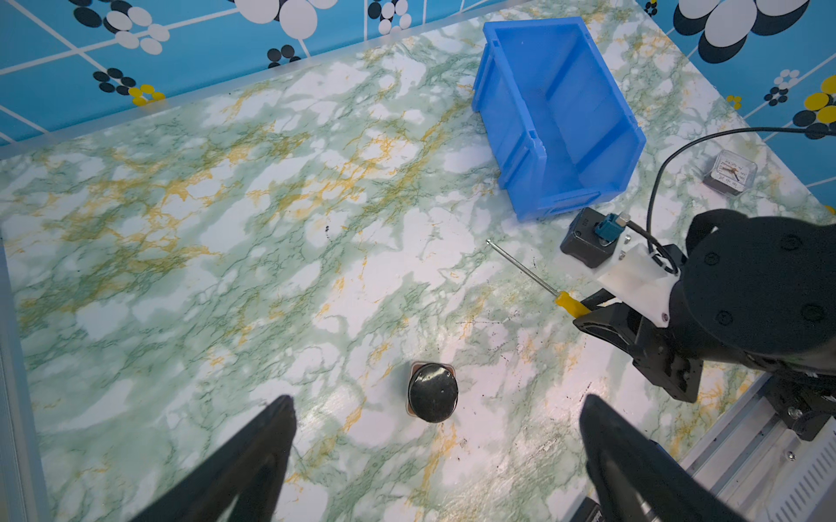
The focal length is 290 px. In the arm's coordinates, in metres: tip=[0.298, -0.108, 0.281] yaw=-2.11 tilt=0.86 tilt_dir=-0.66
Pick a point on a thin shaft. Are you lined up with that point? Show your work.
Thin shaft: pixel (489, 242)
Where the gripper would land if lowered straight down: (395, 383)
Offset right in the image ≈ 0.125 m
Offset up in the image ≈ 0.173 m
Image right, in the arm's axes = (cos(yaw), sin(yaw)) = (cos(-2.11), sin(-2.11)) = (-0.513, -0.858)
Image up, in the arm's axes = (-sin(yaw), cos(yaw)) = (0.858, -0.513)
Move = offset right * image right + offset up * image up = 0.125 * (-0.513, -0.858) + 0.173 * (0.858, -0.513) = (0.084, -0.196) m
Goal = tip + move = (0.298, -0.108) + (0.084, -0.196) = (0.382, -0.304) m
Distance to move = sqrt(0.084^2 + (-0.196)^2) = 0.213 m
Lined up (within 0.02 m)? 0.213 >= 0.02, so no
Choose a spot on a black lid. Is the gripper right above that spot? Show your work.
Black lid: pixel (433, 388)
Where the gripper would land if lowered straight down: (395, 383)
Offset right in the image ≈ 0.028 m
Offset up in the image ≈ -0.001 m
Image right, in the arm's axes = (cos(yaw), sin(yaw)) = (cos(-2.11), sin(-2.11)) = (-0.513, -0.858)
Image up, in the arm's axes = (-sin(yaw), cos(yaw)) = (0.858, -0.513)
Move = offset right * image right + offset up * image up = 0.028 * (-0.513, -0.858) + (-0.001) * (0.858, -0.513) = (-0.015, -0.024) m
Goal = tip + move = (0.298, -0.108) + (-0.015, -0.024) = (0.283, -0.132) m
Distance to move = sqrt((-0.015)^2 + (-0.024)^2) = 0.028 m
Lined up (within 0.02 m)? 0.028 >= 0.02, so no
